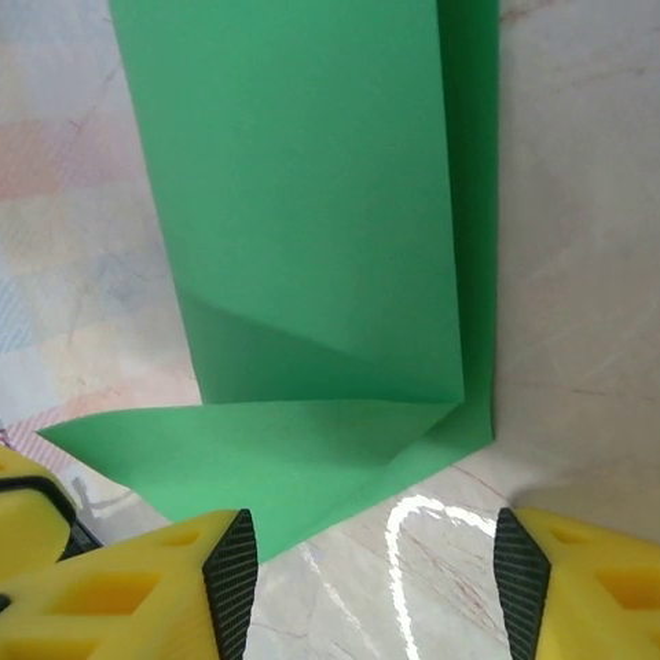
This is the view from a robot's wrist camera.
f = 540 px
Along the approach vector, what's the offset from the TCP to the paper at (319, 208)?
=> 2.7 cm.
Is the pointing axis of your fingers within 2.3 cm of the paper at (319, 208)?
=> No.
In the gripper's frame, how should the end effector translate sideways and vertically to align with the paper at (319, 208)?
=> 1.0 cm to the left, 5.0 cm up.
